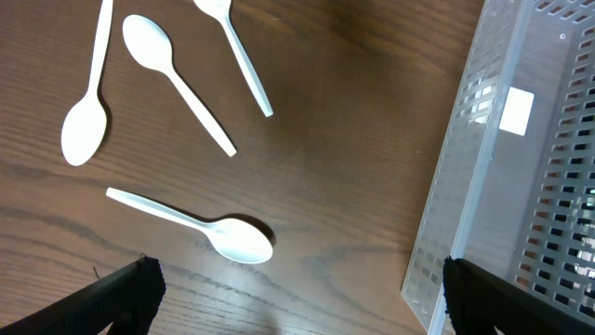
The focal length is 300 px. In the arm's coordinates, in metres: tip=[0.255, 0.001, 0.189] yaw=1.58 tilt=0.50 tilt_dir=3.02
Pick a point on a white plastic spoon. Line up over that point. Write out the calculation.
White plastic spoon: pixel (240, 242)
Spot straight below the gripper: (284, 209)
Error right in the image ≈ -0.042 m
Error up in the image ≈ -0.031 m
Image right, in the arm's axes = (cos(yaw), sin(yaw)) = (cos(1.58), sin(1.58)) = (-0.009, 1.000)
Image up, in the arm's axes = (-sin(yaw), cos(yaw)) = (-1.000, -0.009)
Move = error right × image right + error up × image up = -0.042 × (-0.009, 1.000) + (-0.031) × (-1.000, -0.009) = (0.031, -0.042) m
Goal = tip + move = (0.255, 0.001) + (0.031, -0.042) = (0.286, -0.041) m
Length of the move = √(0.031² + (-0.042)²) = 0.052 m
Lined up to begin with (within 0.02 m)? 0.052 ≥ 0.02, so no
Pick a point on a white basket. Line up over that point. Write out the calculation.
White basket: pixel (509, 217)
Spot straight below the gripper: (284, 209)
Error right in the image ≈ 0.229 m
Error up in the image ≈ -0.007 m
Image right, in the arm's axes = (cos(yaw), sin(yaw)) = (cos(1.58), sin(1.58)) = (-0.009, 1.000)
Image up, in the arm's axes = (-sin(yaw), cos(yaw)) = (-1.000, -0.009)
Move = error right × image right + error up × image up = 0.229 × (-0.009, 1.000) + (-0.007) × (-1.000, -0.009) = (0.005, 0.229) m
Goal = tip + move = (0.255, 0.001) + (0.005, 0.229) = (0.260, 0.230) m
Length of the move = √(0.005² + 0.229²) = 0.229 m
Lined up to begin with (within 0.02 m)? 0.229 ≥ 0.02, so no
